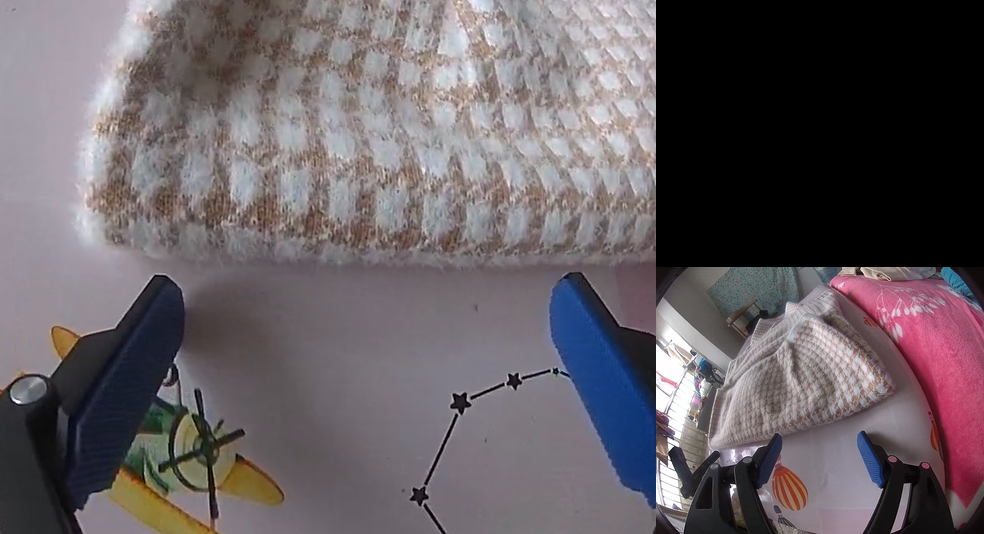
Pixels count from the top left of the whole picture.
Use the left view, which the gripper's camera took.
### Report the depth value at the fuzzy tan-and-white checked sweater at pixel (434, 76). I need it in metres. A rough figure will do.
approx. 0.14 metres

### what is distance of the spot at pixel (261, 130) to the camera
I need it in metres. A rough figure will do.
approx. 0.12 metres

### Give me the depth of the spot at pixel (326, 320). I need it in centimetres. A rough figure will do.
approx. 13 centimetres

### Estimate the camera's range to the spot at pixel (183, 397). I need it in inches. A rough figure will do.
approx. 5 inches

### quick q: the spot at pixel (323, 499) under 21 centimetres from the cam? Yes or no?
yes

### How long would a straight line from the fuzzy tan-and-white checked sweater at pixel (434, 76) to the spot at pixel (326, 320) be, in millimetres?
approx. 75 millimetres

